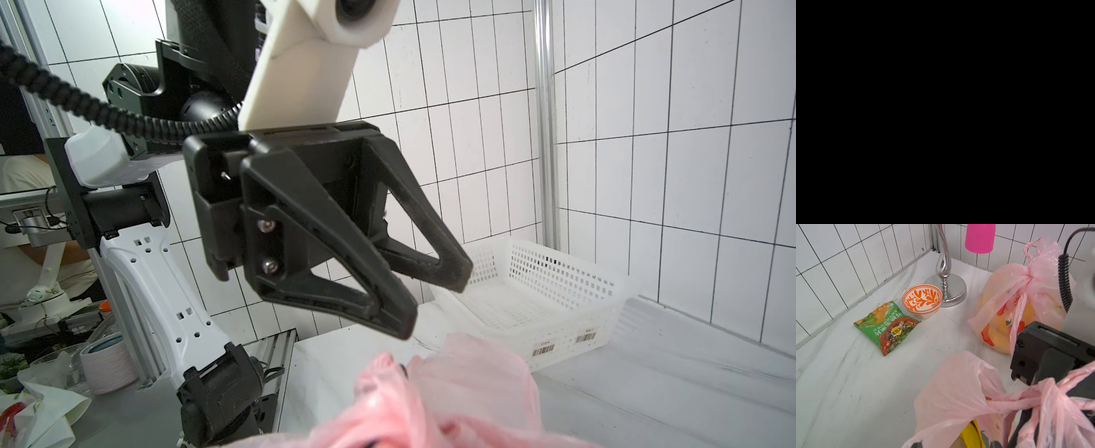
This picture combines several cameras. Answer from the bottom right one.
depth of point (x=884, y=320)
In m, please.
0.514 metres
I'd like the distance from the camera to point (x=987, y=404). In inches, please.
4.8 inches
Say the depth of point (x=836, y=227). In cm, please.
52.5 centimetres
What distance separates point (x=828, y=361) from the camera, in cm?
46.9 centimetres
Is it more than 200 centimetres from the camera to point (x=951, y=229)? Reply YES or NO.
NO
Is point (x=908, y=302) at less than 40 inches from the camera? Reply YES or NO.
YES
